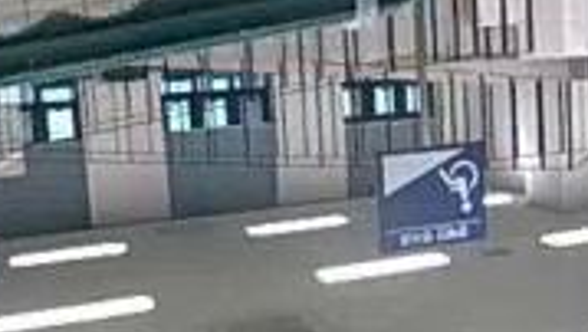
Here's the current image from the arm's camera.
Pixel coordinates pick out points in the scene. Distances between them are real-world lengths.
Measure how far the point at (533, 264) and the point at (90, 205) are from each other. Roughly is fine.

around 5.1 m

What's the camera depth reading for the point at (474, 287)? Roughly is fine.

around 5.3 m

How far is the point at (428, 290) to the point at (583, 287)? Roughly is fine.

around 1.1 m

What's the depth of the point at (583, 287) in this frame? Roughly is fine.

around 5.1 m

